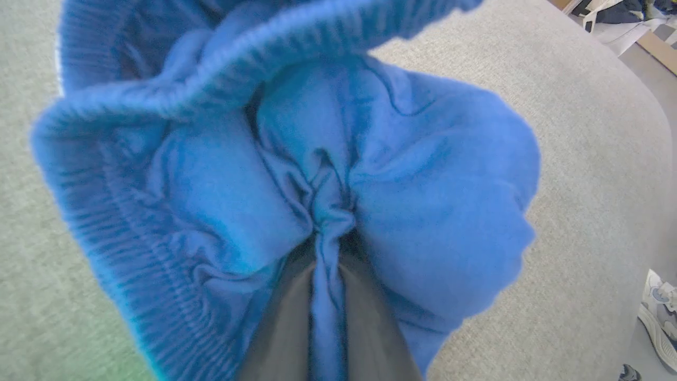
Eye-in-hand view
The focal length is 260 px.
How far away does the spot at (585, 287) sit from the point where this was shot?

About 5.7 inches.

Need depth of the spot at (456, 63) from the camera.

About 7.5 inches.

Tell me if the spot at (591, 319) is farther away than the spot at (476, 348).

Yes.

